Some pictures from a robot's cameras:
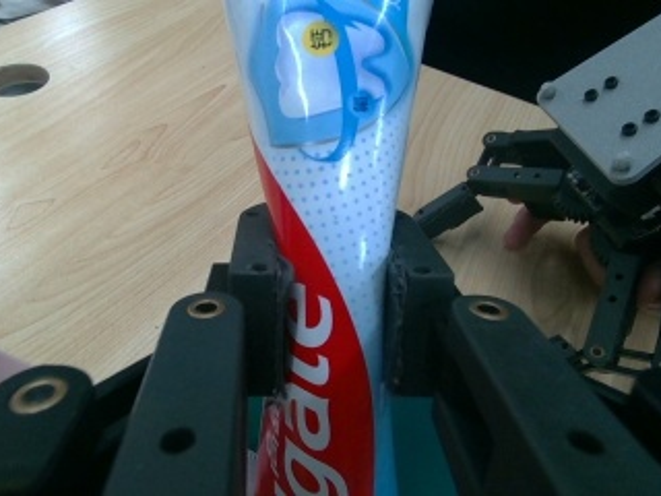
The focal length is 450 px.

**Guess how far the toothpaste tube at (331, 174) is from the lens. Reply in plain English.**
The camera's distance to the toothpaste tube at (331, 174) comes out to 3.3 inches.

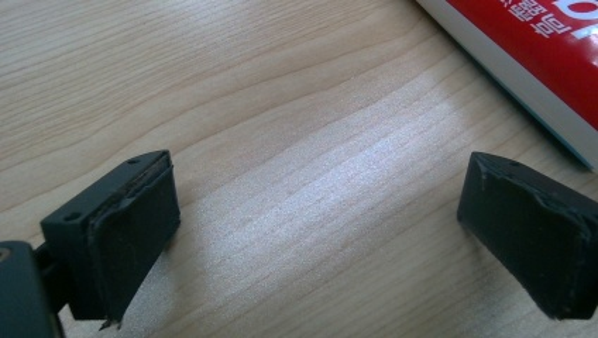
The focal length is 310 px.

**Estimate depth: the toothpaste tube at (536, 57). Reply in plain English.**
Along the camera's viewing axis, the toothpaste tube at (536, 57) is 3.9 inches out.

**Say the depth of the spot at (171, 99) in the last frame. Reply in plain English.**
The estimated depth of the spot at (171, 99) in the last frame from the camera is 4.6 inches.

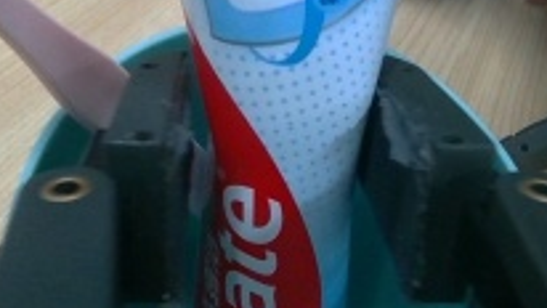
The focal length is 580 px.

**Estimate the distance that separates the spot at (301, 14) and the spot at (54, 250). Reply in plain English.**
Straight-line distance, the spot at (301, 14) to the spot at (54, 250): 1.6 inches.

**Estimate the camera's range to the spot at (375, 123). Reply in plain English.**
Measured from the camera, the spot at (375, 123) is 3.5 inches away.

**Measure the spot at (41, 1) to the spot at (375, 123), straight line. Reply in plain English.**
distance from the spot at (41, 1) to the spot at (375, 123) is roughly 7.8 inches

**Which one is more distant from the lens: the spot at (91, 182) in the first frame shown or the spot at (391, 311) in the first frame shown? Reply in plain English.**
Of the spot at (91, 182) in the first frame shown and the spot at (391, 311) in the first frame shown, the one farther from the camera is the spot at (91, 182) in the first frame shown.

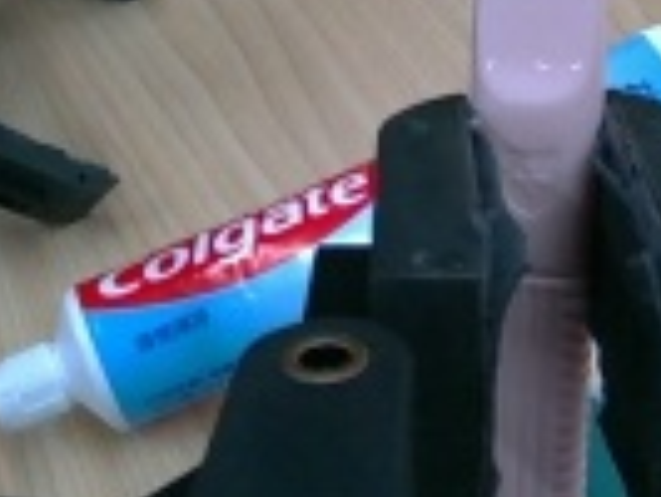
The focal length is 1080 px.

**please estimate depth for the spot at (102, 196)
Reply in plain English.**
The camera sees the spot at (102, 196) at a depth of 12.4 inches.

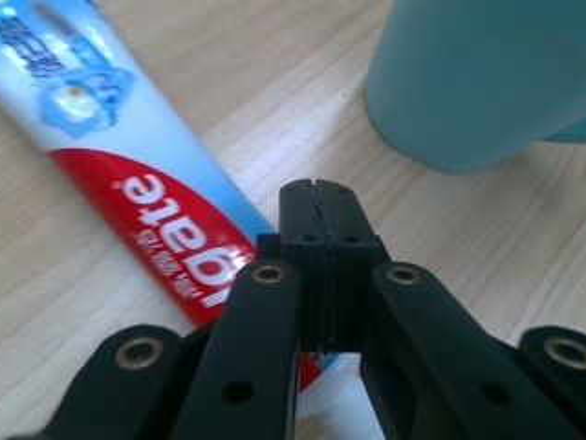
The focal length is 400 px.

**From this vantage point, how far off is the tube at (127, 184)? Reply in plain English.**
From the viewpoint of this photo, the tube at (127, 184) is 4.6 inches away.

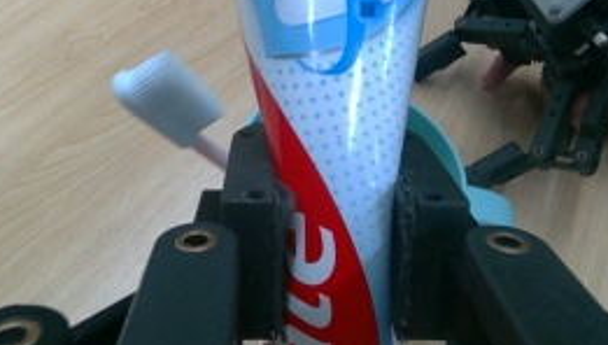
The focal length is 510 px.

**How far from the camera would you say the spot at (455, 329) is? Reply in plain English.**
The camera's distance to the spot at (455, 329) comes out to 3.2 inches.

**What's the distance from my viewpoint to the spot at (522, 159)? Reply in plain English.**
Measured from the camera, the spot at (522, 159) is 11.6 inches away.

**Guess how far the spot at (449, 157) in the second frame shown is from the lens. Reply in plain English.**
The camera sees the spot at (449, 157) in the second frame shown at a depth of 4.3 inches.

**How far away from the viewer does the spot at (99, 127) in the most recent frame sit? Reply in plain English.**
In camera coordinates, the spot at (99, 127) in the most recent frame has a depth of 12.1 inches.

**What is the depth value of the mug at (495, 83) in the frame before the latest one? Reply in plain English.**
The picture puts the mug at (495, 83) in the frame before the latest one at a depth of 4.7 inches.

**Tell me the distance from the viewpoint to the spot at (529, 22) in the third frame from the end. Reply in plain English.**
The range from the camera to the spot at (529, 22) in the third frame from the end is 3.6 inches.

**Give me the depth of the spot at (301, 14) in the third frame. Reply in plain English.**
The picture puts the spot at (301, 14) in the third frame at a depth of 2.8 inches.

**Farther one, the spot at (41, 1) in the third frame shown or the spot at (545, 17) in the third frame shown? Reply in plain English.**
Checking the spot at (41, 1) in the third frame shown against the spot at (545, 17) in the third frame shown, the farther from the camera turns out to be the spot at (545, 17) in the third frame shown.

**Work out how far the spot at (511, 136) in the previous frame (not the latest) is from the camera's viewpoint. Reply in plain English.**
The spot at (511, 136) in the previous frame (not the latest) is at a depth of 5.5 inches.

